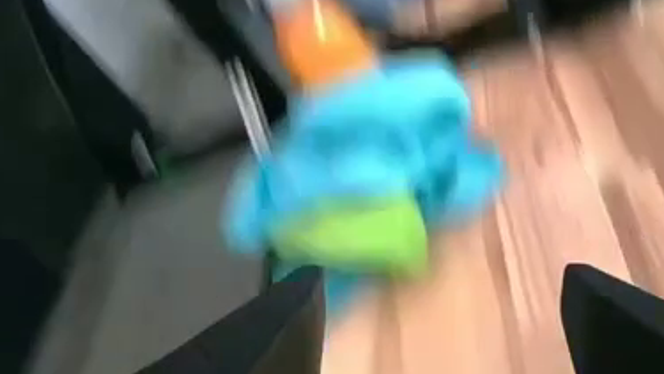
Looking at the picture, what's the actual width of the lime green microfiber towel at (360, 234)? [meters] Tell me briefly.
Probably around 0.062 metres.
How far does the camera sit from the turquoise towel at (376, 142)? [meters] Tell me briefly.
Close to 0.498 metres.
